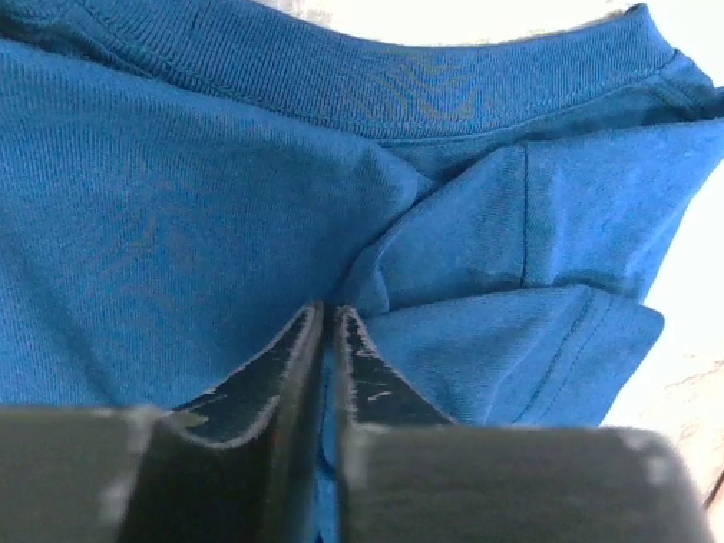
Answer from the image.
Q: please estimate depth for the spot at (151,90)
A: About 101 millimeters
Q: Give the depth of the spot at (686,338) relative to the camera.
A: About 283 millimeters
Q: Quick one: depth of the spot at (551,95)?
A: About 157 millimeters
Q: Would the spot at (456,321) be more than 70 millimeters from the camera in this shot? True or false?
A: True
Q: I'd like the distance from the camera to the spot at (501,10).
A: About 144 millimeters
Q: Distance of the spot at (673,99) from camera < 400 millimeters? True or false?
A: True
Q: Measure the spot at (686,338) to the spot at (673,99), straight line.
A: About 151 millimeters
